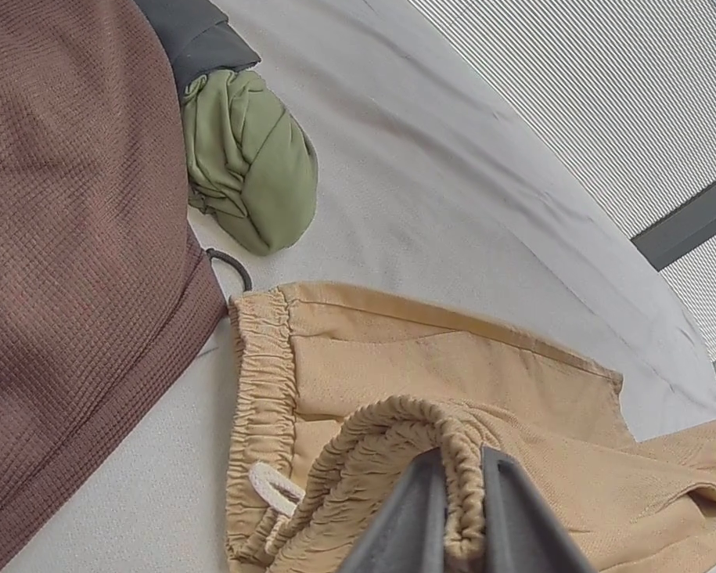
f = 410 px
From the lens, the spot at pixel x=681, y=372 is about seventy-three centimetres away.
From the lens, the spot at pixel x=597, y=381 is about forty-two centimetres away.
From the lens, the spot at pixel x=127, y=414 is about sixteen centimetres away.
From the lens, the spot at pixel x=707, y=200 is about one hundred six centimetres away.
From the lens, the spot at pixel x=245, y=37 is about thirty-five centimetres away.
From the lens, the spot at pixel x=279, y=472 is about seventeen centimetres away.
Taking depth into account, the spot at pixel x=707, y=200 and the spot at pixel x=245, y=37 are one hundred fifty centimetres apart.
